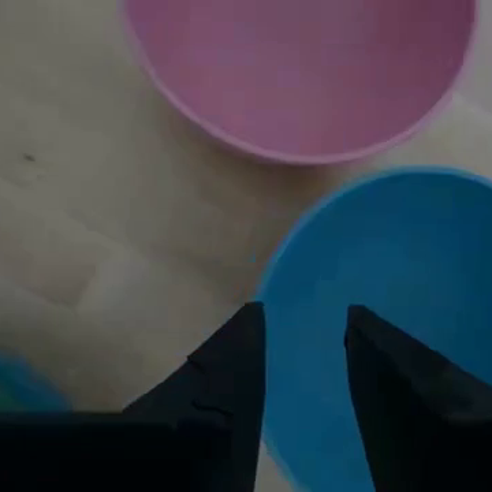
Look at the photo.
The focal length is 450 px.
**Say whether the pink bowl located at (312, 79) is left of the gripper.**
no

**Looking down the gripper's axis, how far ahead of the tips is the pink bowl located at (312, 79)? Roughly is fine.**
Something like 15 cm.

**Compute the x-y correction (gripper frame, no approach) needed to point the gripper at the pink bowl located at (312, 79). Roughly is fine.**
It's 2 cm right and 6 cm up in the gripper's frame.

